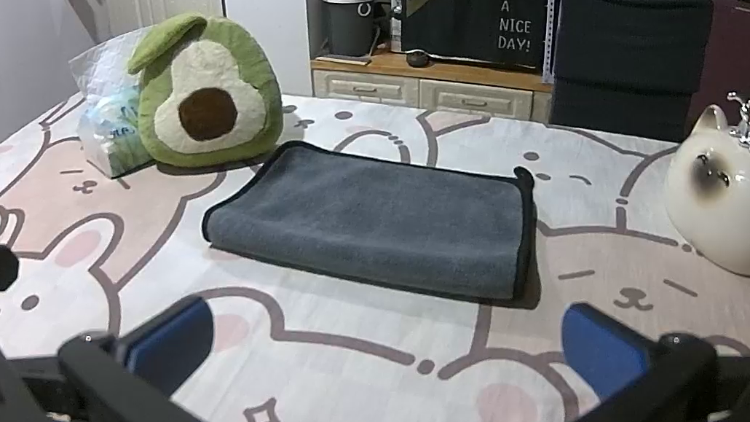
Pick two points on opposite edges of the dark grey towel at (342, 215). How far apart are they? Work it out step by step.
Actual size: about 30.2 cm
Edge pixels: (225, 201), (533, 238)
Apparent size = sqrt((533 - 225)^2 + (238 - 201)^2) = 310 px
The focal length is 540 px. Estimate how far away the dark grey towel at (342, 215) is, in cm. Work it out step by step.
Depth = focal length * actual size / apparent size = 540 * 30.2 / 310 = 52.6 cm
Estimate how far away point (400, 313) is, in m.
0.433
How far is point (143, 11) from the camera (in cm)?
253.7
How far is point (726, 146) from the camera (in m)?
0.459
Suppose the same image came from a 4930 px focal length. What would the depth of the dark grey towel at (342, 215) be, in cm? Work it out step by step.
Depth = focal length * actual size / apparent size = 4930 * 30.2 / 310 = 480.3 cm
